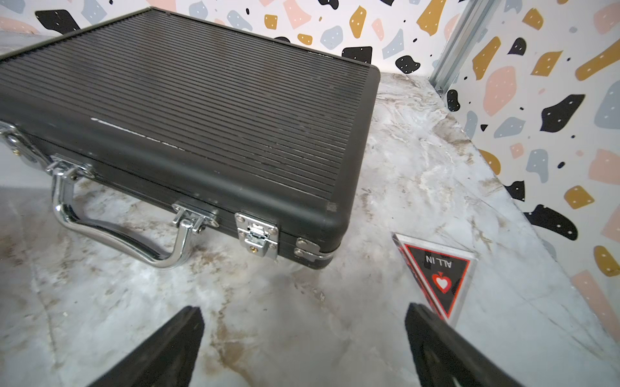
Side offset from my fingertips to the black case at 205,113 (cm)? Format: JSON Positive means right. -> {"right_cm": -7.3}
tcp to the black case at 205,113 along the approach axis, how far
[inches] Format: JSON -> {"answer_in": 3.9}
